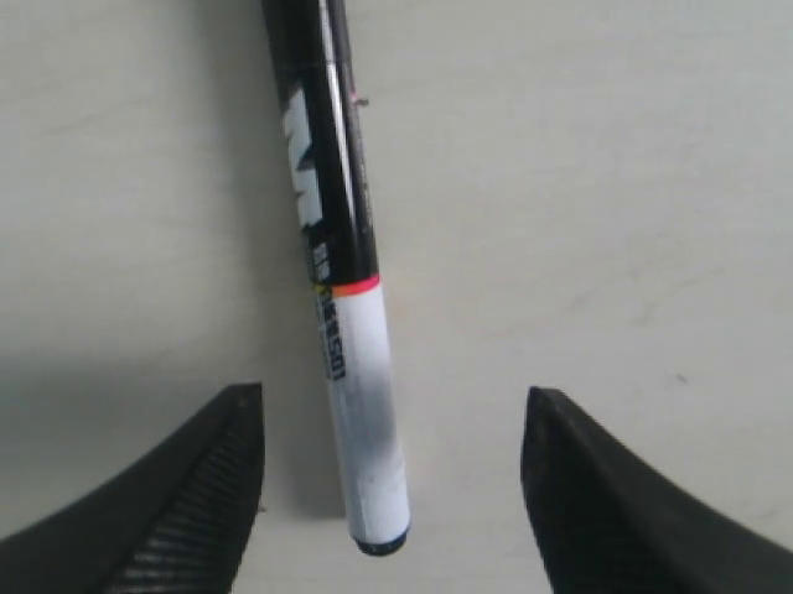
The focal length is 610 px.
How long is a straight line from the fingertips to the marker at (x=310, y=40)? Roughly is fine.
Answer: Approximately 7 cm.
